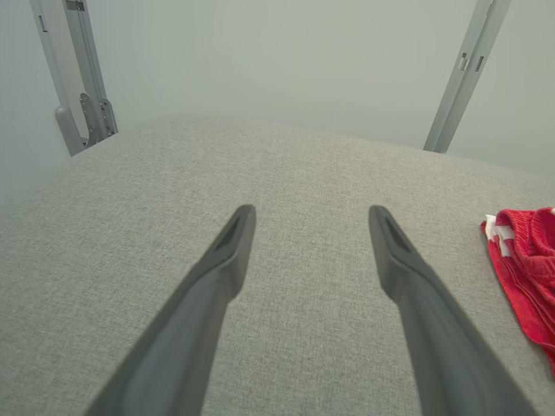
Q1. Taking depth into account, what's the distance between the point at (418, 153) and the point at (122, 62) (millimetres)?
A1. approximately 846 millimetres

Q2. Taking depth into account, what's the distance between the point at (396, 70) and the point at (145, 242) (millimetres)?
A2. approximately 692 millimetres

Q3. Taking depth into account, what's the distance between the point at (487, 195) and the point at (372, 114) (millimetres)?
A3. approximately 472 millimetres

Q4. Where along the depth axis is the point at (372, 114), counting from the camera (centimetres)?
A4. approximately 74.0 centimetres

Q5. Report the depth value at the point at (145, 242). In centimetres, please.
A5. approximately 25.2 centimetres

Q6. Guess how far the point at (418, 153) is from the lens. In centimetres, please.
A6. approximately 44.0 centimetres

